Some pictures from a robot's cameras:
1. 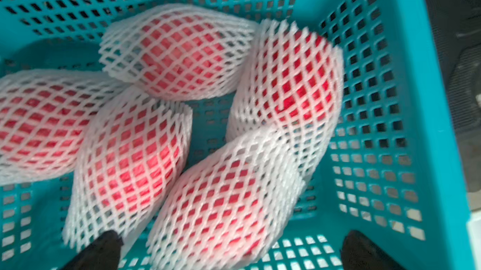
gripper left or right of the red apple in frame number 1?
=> right
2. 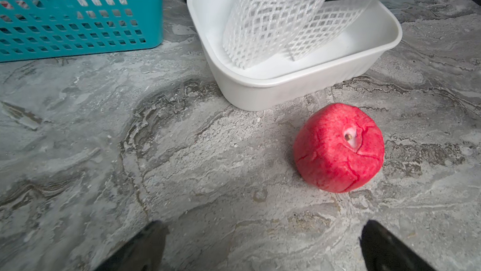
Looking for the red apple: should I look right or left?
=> right
